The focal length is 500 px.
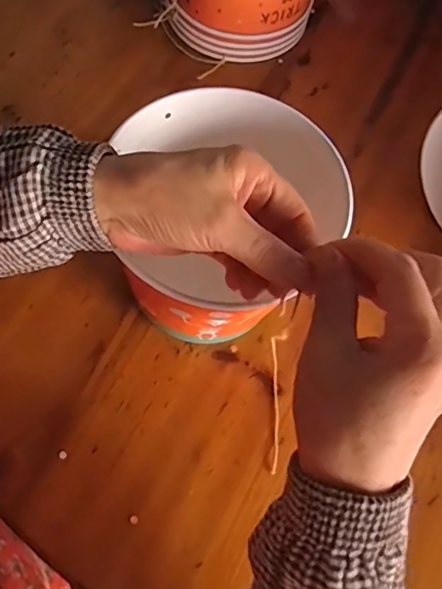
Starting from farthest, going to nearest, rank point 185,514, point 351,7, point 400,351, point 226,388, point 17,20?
point 351,7
point 17,20
point 226,388
point 185,514
point 400,351

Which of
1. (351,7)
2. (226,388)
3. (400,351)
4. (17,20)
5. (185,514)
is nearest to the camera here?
(400,351)

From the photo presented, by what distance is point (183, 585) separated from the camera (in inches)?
13.84

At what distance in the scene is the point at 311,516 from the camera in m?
0.232

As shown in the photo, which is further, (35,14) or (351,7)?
(351,7)

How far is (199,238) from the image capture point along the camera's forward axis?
0.790ft

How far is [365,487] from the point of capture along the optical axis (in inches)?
8.85

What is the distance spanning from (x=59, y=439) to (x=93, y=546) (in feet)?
0.251

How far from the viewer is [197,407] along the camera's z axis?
0.402 meters

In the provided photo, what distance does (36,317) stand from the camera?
40.9 cm

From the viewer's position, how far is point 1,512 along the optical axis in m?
0.362

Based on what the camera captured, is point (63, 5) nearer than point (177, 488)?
No

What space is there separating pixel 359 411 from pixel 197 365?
20.7 centimetres

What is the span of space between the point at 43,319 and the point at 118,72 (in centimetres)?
27.9

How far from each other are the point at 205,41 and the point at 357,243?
1.260 ft

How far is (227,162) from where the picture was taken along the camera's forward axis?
250 millimetres

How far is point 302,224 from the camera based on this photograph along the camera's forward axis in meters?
0.267

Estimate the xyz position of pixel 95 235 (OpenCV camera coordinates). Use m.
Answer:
(-0.065, -0.031, 0.254)

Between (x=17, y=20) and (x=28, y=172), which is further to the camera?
(x=17, y=20)

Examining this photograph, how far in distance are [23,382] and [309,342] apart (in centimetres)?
25.0

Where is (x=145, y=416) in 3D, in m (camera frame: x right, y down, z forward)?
(-0.059, 0.093, 0.393)

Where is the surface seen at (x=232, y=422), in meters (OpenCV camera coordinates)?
(0.007, 0.098, 0.402)

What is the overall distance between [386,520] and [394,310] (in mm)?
88
